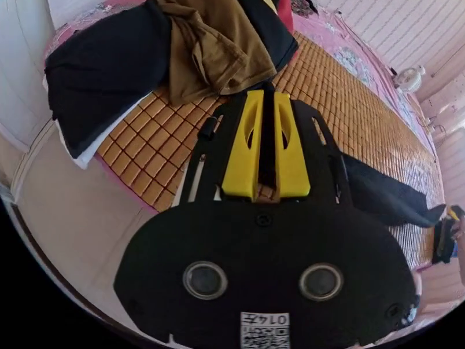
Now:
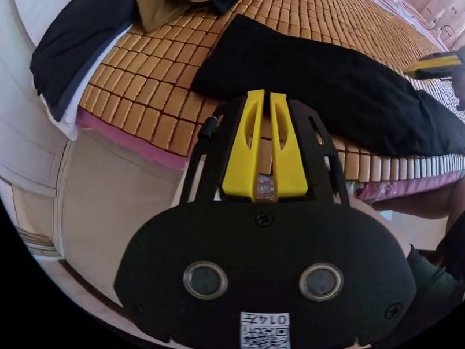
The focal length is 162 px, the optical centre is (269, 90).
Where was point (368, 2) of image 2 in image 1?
[373, 97]
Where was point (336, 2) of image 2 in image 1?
[344, 102]
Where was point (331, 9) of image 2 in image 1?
[337, 112]
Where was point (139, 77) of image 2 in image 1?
[159, 157]
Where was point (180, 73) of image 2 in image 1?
hidden
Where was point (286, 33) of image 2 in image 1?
hidden
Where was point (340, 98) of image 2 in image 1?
hidden
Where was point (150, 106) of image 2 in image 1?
[168, 189]
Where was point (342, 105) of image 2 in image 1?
hidden
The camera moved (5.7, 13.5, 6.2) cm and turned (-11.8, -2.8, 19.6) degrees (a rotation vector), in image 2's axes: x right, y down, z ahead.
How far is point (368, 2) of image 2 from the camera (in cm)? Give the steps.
Same point in image 1: (373, 97)
Lens distortion: too large to triangulate
Depth by eye: about 66.5 cm
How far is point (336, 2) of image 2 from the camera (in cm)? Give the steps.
Same point in image 1: (344, 102)
Lens distortion: too large to triangulate
Depth by eye: about 50.2 cm
